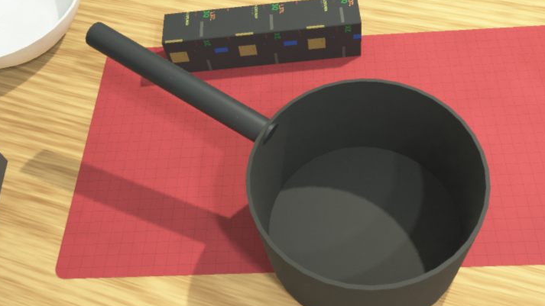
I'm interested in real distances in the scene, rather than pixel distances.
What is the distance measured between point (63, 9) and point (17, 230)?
0.269 m

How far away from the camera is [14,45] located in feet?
2.099

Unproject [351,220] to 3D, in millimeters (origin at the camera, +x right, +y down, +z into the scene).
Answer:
(67, 57, 480)

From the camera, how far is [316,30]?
546 mm

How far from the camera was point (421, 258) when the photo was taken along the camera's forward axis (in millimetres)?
455

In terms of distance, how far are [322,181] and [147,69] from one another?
177mm

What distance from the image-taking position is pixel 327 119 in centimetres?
47.8

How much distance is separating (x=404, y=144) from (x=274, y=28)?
6.67 inches

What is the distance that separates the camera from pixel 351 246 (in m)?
0.467

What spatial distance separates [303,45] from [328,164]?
0.130 m

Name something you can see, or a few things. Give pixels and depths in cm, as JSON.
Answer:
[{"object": "box", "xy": [264, 33], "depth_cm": 54.9}, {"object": "bowl", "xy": [13, 4], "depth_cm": 67.5}, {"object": "pot", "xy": [347, 187], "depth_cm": 49.7}]

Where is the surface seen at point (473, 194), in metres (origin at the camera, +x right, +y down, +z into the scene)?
(0.150, 0.031, 0.421)

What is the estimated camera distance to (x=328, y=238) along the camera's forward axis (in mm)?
474

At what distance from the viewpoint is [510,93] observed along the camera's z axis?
1.752 ft

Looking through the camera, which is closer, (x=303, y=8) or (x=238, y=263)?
(x=238, y=263)

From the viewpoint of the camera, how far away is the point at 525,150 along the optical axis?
19.67 inches
